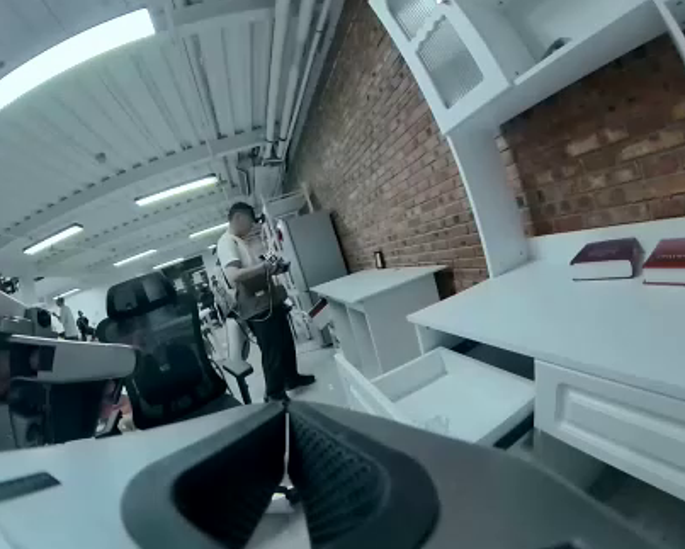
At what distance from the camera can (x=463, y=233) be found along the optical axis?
51.26 inches

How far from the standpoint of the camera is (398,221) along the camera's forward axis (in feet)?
5.83

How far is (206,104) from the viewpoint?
2.03m

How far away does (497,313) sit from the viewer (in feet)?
1.93

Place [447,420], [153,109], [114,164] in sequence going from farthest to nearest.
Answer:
[114,164], [153,109], [447,420]

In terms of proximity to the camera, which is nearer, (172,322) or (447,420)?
(447,420)

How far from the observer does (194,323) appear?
111.1 cm

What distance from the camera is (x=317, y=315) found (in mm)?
2099

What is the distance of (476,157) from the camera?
841mm

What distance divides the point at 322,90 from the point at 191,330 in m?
2.19

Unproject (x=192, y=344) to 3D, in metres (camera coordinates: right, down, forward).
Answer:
(-0.712, 0.349, 1.081)

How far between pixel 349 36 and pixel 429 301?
1776mm

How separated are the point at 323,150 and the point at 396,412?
2.52 meters

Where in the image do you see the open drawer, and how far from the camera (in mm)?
(461,388), 654 mm

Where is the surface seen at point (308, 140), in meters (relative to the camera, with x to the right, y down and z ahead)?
(-0.335, -1.509, 2.665)

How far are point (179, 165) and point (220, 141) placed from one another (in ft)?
1.95

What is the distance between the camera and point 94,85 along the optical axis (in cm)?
108.4

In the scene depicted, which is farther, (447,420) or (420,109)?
(420,109)
